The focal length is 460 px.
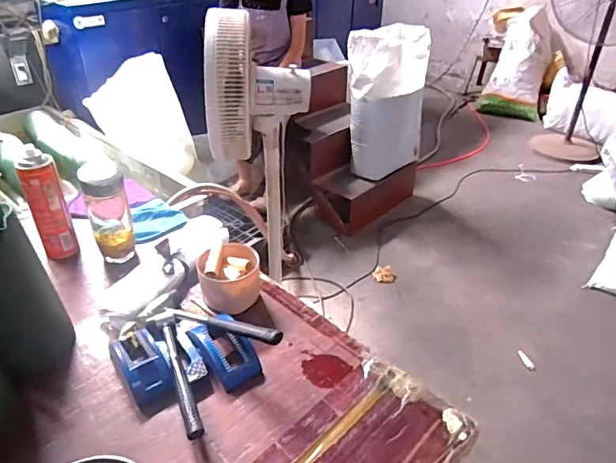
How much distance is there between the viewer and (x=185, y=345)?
708mm

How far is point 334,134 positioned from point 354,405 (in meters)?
1.798

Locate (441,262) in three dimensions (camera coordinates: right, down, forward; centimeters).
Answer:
(61.2, 14.2, 213.8)

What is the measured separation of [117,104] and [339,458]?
1772 millimetres

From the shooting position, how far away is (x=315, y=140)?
88.60 inches

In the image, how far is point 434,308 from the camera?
73.30 inches

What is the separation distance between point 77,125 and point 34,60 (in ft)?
1.511

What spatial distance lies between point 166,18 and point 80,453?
2.177m

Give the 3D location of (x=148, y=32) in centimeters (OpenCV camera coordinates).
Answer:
(-77.7, -96.9, 222.1)

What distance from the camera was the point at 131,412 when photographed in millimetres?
635

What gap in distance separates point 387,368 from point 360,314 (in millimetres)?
1129

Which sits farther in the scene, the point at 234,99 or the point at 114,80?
the point at 114,80

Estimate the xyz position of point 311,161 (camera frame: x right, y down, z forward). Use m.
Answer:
(0.015, -0.344, 2.256)

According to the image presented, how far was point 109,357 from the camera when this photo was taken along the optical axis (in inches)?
28.01

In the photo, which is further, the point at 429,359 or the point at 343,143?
the point at 343,143

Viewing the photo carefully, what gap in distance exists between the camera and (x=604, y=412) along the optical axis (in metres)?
1.454

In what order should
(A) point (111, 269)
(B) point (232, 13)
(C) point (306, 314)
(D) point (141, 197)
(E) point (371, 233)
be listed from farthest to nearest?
(E) point (371, 233)
(D) point (141, 197)
(B) point (232, 13)
(A) point (111, 269)
(C) point (306, 314)

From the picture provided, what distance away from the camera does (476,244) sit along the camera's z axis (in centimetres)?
224.7

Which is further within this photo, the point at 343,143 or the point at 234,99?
the point at 343,143

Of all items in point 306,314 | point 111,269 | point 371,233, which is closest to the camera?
point 306,314

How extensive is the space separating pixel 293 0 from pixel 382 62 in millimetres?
485

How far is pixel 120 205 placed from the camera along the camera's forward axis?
2.772ft

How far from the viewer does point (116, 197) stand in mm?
843
